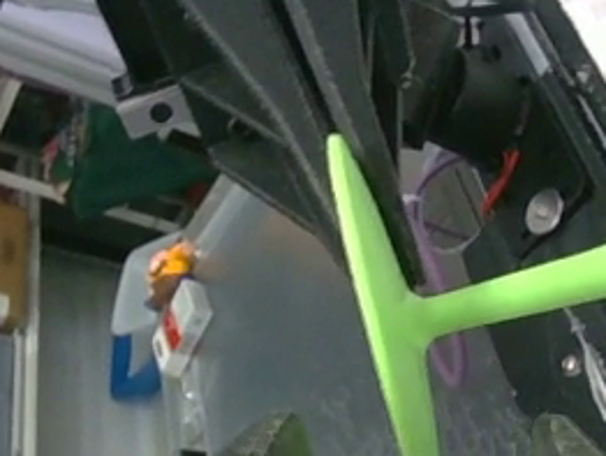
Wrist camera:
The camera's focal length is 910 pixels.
[request] Any idea how far the point at (398,371) is from the point at (28,454)? Use cm. Leave out the unit.
[reply] 226.4
[request] between the point at (581,427) and the point at (398,371) which is further from camera
[reply] point at (581,427)
[request] How much distance separates the camera from the point at (28,454)? Use cm. Leave out the unit.
[reply] 225.3
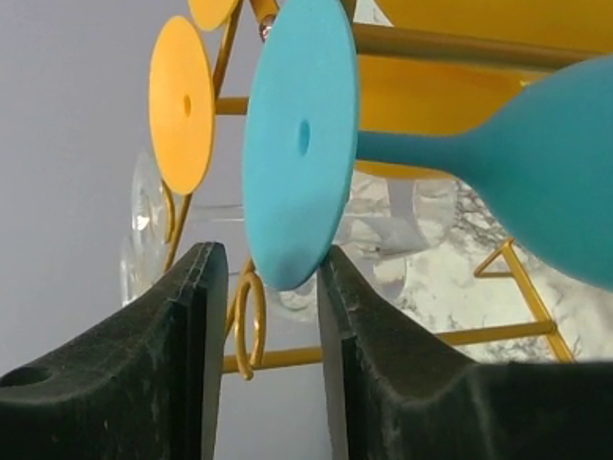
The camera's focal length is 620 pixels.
[request] Any idea how far the point at (585,21) is from the point at (0,22)? Use cm. Leave out the unit.
[reply] 76.5
[request] between the point at (317,152) and the point at (442,293) which is further from camera
[reply] point at (442,293)
[request] How much distance separates the camera from the point at (585,21)? Use cm. Leave out the unit.
[reply] 23.2
